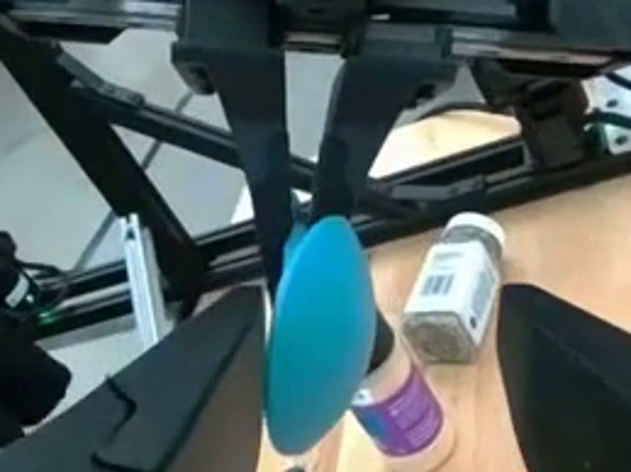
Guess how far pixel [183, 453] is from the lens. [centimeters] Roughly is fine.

Approx. 6cm

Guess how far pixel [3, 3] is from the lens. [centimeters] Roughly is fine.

Approx. 20cm

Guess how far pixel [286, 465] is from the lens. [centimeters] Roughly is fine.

Approx. 54cm

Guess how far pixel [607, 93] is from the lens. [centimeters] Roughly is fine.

Approx. 62cm

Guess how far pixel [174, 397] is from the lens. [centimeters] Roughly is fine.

Approx. 7cm

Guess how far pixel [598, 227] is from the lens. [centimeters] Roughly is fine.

Approx. 57cm

